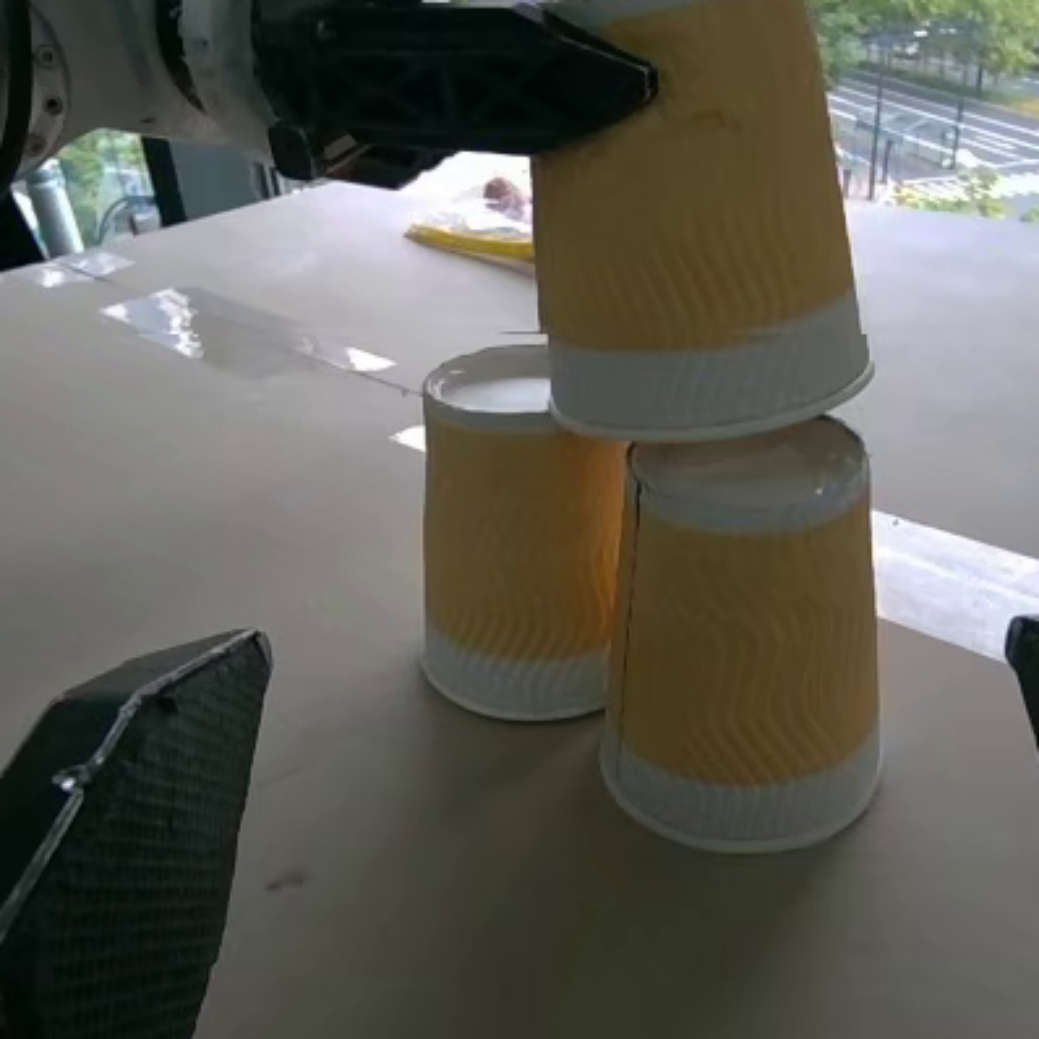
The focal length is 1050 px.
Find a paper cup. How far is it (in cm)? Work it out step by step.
Position in the image: (695, 278)
Edges: (536, 234), (837, 184)
Size in pixels = √((837 − 536)² + (234 − 184)²) = 305 px
Real size ≈ 6.1 cm
Depth = focal length × real size ÷ size in pixels = 1050 × 6.1 ÷ 305 = 21.0 cm
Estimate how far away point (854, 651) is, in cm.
23.0
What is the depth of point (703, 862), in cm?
23.1
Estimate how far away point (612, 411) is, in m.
0.219
